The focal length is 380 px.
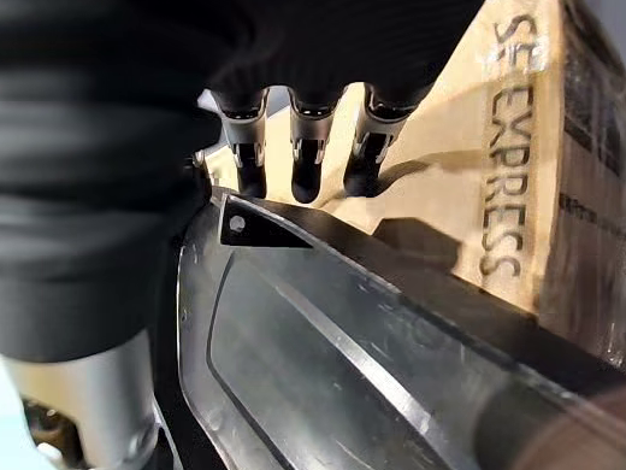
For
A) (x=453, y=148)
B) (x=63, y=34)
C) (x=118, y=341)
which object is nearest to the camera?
(x=63, y=34)

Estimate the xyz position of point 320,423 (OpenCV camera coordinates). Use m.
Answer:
(0.003, 0.064, 0.127)

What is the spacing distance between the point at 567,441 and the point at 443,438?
0.095 feet

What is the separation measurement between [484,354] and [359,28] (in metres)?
0.074

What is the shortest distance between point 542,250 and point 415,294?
4.3 cm

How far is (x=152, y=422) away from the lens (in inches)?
3.22

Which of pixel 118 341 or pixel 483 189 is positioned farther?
pixel 483 189

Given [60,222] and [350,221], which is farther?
[350,221]

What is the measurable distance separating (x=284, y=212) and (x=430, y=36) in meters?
0.074

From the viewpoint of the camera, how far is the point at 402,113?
0.381ft

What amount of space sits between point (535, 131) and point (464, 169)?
0.022 meters

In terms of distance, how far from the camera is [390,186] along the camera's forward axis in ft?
0.519

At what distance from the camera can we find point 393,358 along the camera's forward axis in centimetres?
10.8

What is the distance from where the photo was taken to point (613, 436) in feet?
0.239

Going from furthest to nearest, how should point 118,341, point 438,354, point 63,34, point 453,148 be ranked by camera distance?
point 453,148, point 438,354, point 118,341, point 63,34

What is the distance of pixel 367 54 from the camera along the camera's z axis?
3.00 inches

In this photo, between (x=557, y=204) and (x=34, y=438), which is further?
(x=557, y=204)

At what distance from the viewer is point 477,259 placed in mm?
129

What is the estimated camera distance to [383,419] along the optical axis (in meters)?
0.111

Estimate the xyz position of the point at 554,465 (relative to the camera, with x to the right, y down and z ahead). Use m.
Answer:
(0.049, 0.047, 0.079)

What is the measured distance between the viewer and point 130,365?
69mm

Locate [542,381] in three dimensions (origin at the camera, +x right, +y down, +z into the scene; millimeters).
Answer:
(48, 31, 81)
